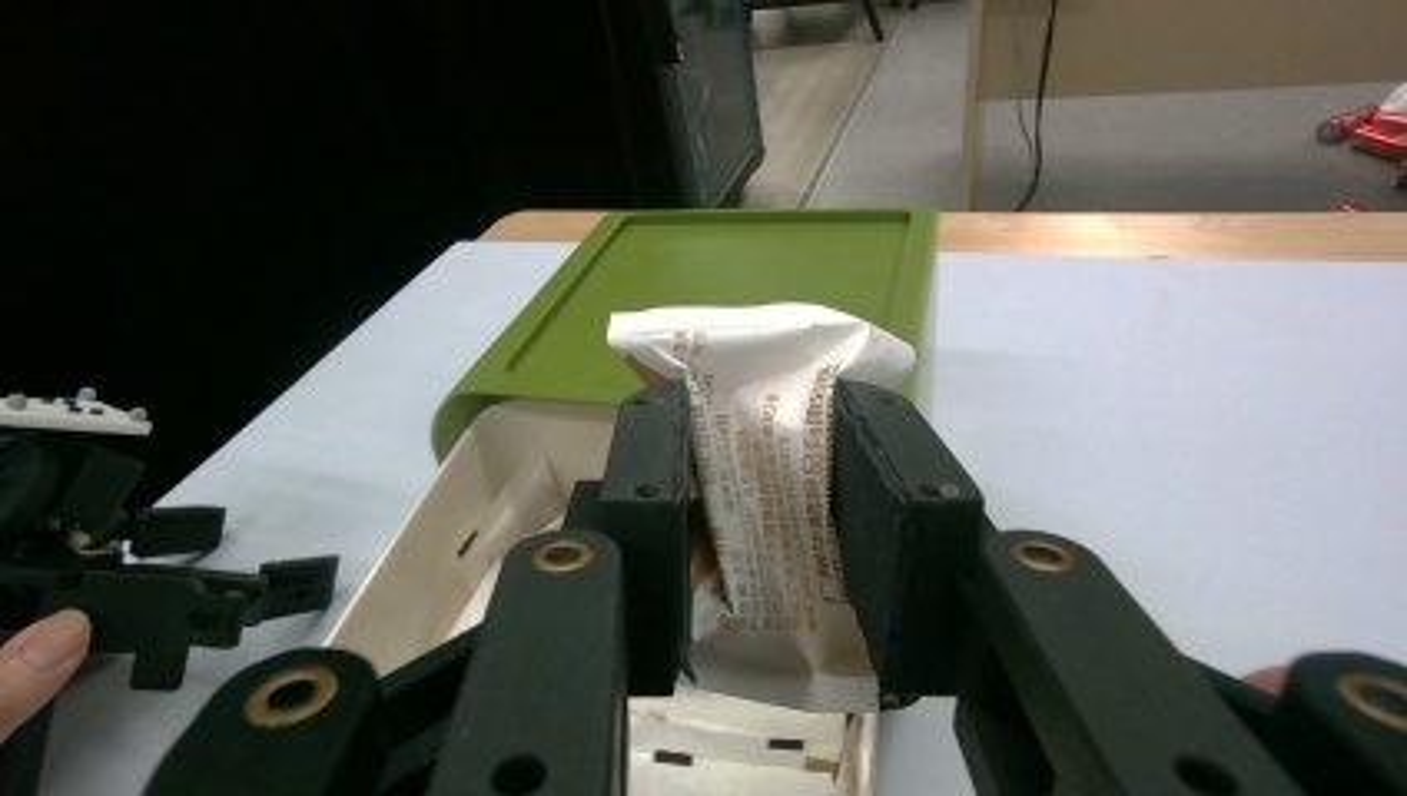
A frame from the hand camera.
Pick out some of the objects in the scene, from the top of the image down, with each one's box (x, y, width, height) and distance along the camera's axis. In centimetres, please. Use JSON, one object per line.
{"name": "red can", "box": [1317, 106, 63, 37], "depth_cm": 169.5}
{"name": "green plastic lid", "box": [431, 209, 505, 252], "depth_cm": 24.4}
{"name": "white plastic box", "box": [325, 401, 551, 395], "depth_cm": 24.1}

